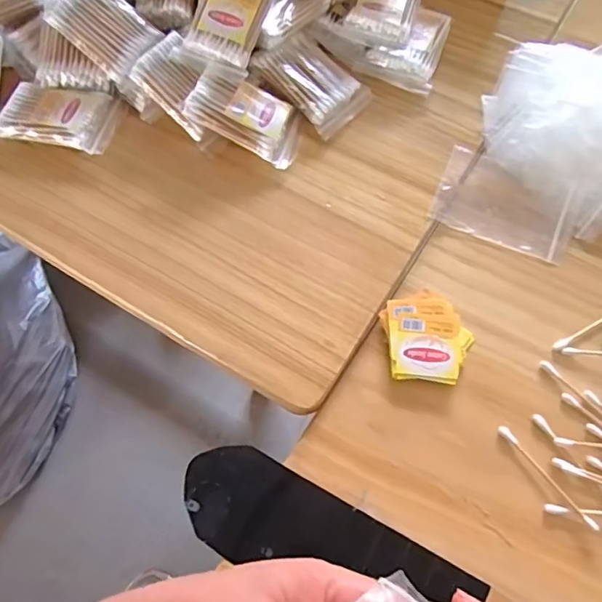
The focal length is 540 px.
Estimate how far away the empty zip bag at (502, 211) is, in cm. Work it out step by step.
Edges: (440, 181), (572, 229)
True size ≈ 10.6 cm
Size in pixels = √((572 − 440)² + (229 − 181)²) = 140 px
Depth = focal length × true size / size in pixels = 540 × 10.6 / 140 = 40.9 cm
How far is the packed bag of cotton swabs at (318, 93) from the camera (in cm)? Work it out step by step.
Edges: (260, 50), (341, 128)
True size ≈ 9.1 cm
Size in pixels = √((341 − 260)² + (128 − 50)²) = 112 px
Depth = focal length × true size / size in pixels = 540 × 9.1 / 112 = 43.9 cm
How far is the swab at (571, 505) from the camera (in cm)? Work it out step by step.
Edges: (498, 426), (598, 531)
True size ≈ 8.6 cm
Size in pixels = √((598 − 498)² + (531 − 426)²) = 145 px
Depth = focal length × true size / size in pixels = 540 × 8.6 / 145 = 32.0 cm
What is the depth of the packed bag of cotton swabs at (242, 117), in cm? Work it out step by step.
Edges: (191, 90), (297, 148)
True size ≈ 9.2 cm
Size in pixels = √((297 − 191)² + (148 − 90)²) = 121 px
Depth = focal length × true size / size in pixels = 540 × 9.2 / 121 = 41.1 cm
